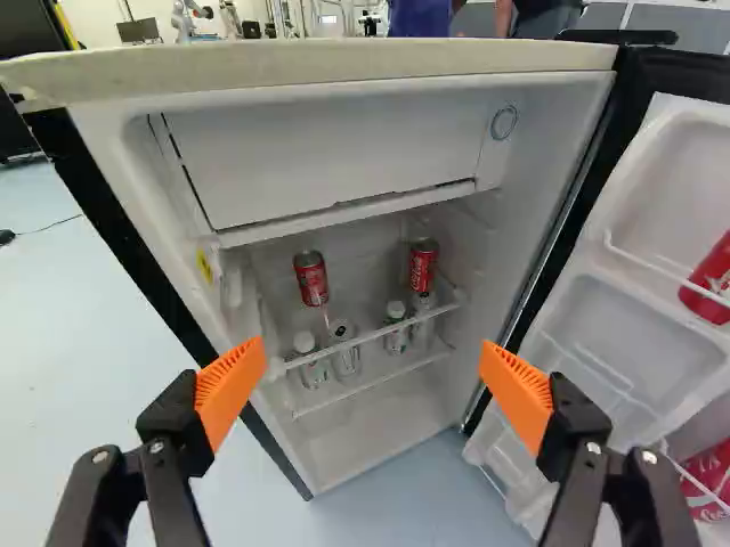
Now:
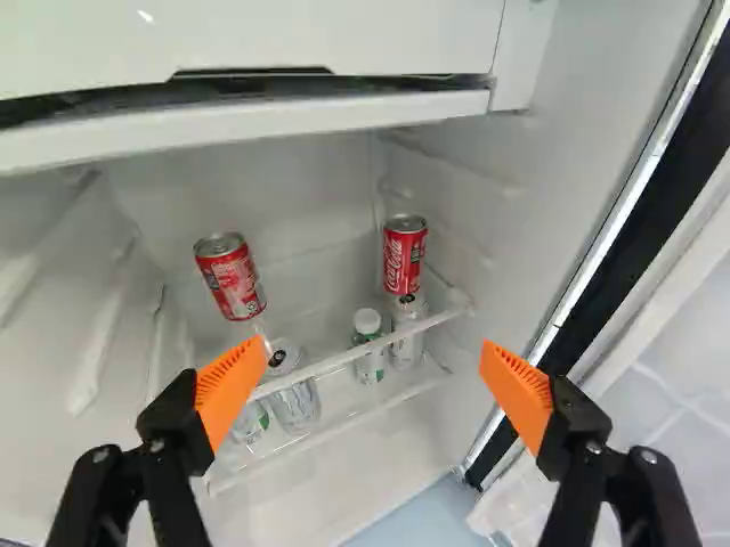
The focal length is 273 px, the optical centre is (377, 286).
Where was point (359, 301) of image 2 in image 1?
[389, 294]
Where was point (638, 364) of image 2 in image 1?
[542, 331]
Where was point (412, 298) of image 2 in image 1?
[427, 294]
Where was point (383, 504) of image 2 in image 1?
[402, 443]
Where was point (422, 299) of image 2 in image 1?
[434, 294]
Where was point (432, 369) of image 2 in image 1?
[440, 345]
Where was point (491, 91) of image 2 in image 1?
[475, 183]
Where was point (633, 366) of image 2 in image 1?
[539, 332]
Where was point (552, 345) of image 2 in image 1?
[516, 327]
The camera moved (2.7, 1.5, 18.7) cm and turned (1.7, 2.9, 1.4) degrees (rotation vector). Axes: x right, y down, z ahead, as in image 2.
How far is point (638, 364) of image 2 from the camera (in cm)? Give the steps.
Match in image 1: (542, 331)
Lens distortion: small
Without the rotation = (542, 331) rotated by (-1.7, -2.9, -1.4) degrees = (526, 334)
Disparity in x = 526 - 638 = -112 px
Pixels from centre = 526 - 377 = 149 px
Depth = (focal length × move right - pixels from centre × move ahead) / disparity = (273 × 2.7 - 149 × 18.7) / (-112) = (737.1 - 2786.3) / (-112) = -2049.2 / (-112) = 18.3 cm
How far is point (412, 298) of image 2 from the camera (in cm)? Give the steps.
Match in image 1: (427, 294)
Lens distortion: small
Without the rotation = (427, 294) rotated by (-1.7, -2.9, -1.4) degrees = (413, 301)
Disparity in y = 301 - 298 = 3 px, too small to triangulate
Depth by eye ≈ 41.3 cm
